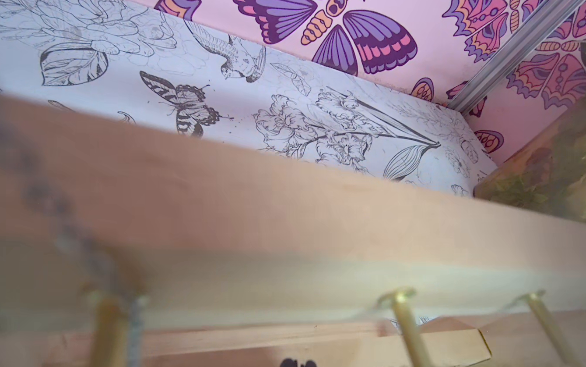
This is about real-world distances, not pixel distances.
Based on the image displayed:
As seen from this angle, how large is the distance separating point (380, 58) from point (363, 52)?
39mm

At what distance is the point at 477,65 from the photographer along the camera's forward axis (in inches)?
24.56

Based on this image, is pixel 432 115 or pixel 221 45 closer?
pixel 221 45

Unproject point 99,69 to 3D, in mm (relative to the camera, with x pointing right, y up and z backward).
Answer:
(-177, 95, -283)

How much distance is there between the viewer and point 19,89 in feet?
0.776

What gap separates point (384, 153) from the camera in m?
0.419

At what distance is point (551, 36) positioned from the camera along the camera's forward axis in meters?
0.557

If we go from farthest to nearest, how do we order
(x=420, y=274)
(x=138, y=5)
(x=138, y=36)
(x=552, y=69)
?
(x=552, y=69), (x=138, y=5), (x=138, y=36), (x=420, y=274)

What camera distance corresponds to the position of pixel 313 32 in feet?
1.598

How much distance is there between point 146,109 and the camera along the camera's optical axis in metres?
0.279

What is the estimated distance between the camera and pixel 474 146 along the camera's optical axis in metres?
0.581

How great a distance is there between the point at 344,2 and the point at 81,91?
0.374m

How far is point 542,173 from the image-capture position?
15.09 inches

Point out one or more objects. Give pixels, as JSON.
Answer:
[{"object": "crossbar", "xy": [302, 234]}]

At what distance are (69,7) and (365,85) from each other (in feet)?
1.320

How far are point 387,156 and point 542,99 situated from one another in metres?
0.379

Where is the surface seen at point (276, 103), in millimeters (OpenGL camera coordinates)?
(-20, 90, -374)

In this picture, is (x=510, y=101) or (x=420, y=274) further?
(x=510, y=101)
